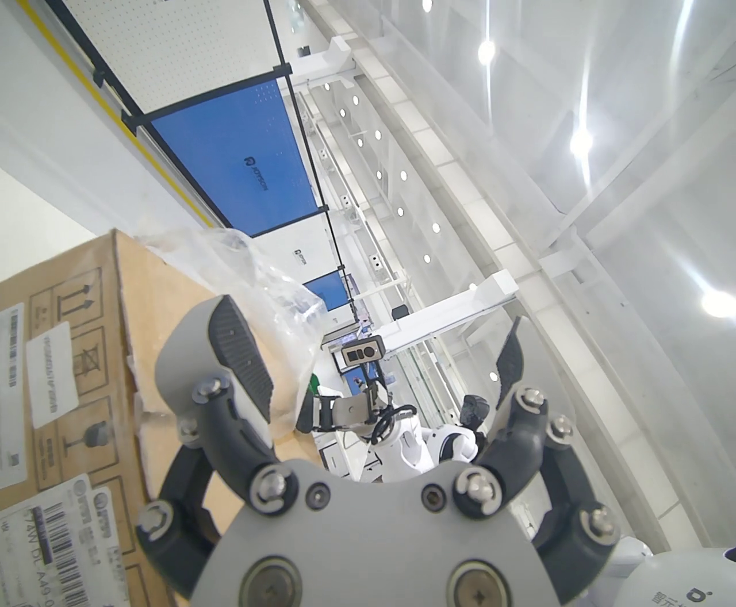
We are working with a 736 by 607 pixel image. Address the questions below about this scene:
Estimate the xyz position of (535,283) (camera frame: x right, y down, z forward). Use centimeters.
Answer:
(297.9, -36.9, 509.8)

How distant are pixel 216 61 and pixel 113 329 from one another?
2.362 meters

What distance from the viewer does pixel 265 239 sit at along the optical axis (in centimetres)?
319.5

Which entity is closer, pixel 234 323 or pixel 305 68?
pixel 234 323

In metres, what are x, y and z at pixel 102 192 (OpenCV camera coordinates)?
(-1.381, -0.556, 1.290)

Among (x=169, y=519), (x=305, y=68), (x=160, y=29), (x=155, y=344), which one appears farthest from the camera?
(x=305, y=68)

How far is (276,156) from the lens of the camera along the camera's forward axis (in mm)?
2345

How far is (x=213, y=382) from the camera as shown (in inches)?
2.98

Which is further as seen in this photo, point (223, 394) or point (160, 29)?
point (160, 29)

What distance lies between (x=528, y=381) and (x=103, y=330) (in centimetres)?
20.1

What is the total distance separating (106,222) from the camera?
124.9cm

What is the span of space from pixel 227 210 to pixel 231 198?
15.2cm

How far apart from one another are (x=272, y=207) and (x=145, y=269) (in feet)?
9.733

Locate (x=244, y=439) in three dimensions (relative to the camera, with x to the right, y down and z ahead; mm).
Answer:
(-34, 35, 68)

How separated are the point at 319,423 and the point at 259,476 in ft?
1.124

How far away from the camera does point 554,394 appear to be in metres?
0.085

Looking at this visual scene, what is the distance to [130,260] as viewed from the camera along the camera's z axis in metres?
0.162

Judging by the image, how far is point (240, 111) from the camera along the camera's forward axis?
6.381ft

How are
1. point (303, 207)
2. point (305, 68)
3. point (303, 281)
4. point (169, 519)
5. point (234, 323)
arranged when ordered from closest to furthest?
point (169, 519)
point (234, 323)
point (303, 207)
point (303, 281)
point (305, 68)

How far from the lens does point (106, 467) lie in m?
0.116

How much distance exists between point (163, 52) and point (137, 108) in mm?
437

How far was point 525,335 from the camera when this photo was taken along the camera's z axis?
0.105 metres

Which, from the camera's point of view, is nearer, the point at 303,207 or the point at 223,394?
the point at 223,394
